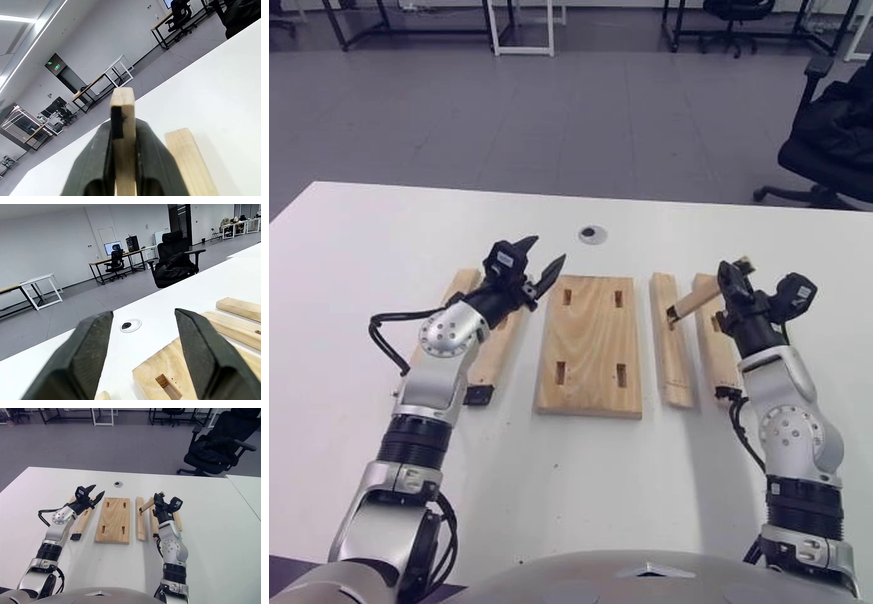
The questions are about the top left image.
depth separation the spot at (115, 165) to the spot at (194, 66) (mm): 298
the crossbar @ (123, 123) depth estimate (mm): 63
depth reading for the spot at (79, 140) (mm): 533
the spot at (116, 134) camera depth (mm): 64
distance camera to the spot at (112, 152) (mm): 64
closer: the spot at (206, 57) or the spot at (177, 123): spot at (177, 123)
3D dist the crossbar @ (123, 123) to the spot at (194, 66) (mm): 364
